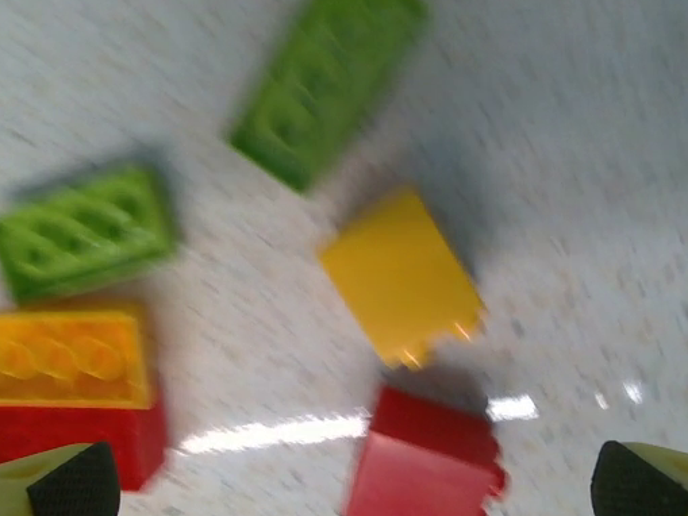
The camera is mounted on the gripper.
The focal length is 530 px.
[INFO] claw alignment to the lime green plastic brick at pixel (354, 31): right: 0.0 centimeters; up: 6.8 centimeters
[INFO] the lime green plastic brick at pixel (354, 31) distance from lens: 14.7 centimeters
